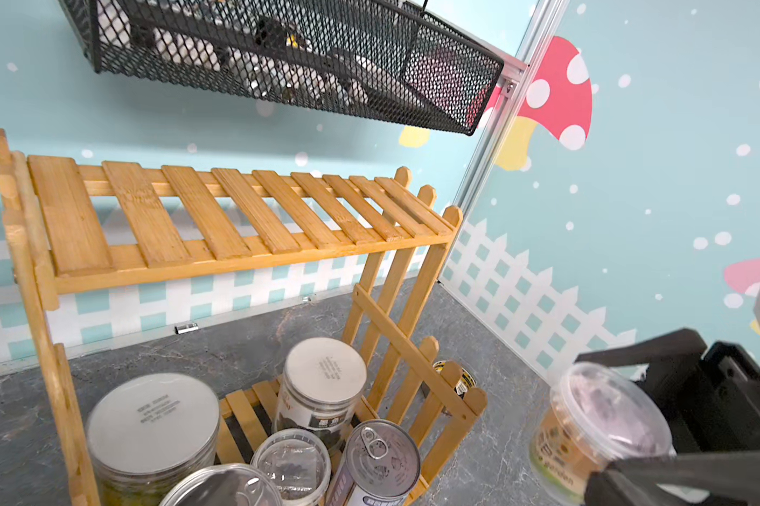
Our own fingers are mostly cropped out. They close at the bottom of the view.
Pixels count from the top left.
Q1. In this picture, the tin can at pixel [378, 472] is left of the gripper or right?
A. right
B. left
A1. B

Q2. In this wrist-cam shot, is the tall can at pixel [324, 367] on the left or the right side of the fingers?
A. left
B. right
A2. A

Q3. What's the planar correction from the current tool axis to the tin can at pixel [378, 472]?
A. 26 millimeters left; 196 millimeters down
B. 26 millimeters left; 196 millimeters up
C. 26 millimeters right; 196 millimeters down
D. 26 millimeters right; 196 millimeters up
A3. A

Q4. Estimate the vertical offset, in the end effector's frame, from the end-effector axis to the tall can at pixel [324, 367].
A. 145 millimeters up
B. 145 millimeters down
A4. B

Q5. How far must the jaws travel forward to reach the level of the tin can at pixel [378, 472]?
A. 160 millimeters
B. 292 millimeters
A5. A

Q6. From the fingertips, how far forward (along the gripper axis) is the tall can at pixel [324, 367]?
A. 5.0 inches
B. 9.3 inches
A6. B

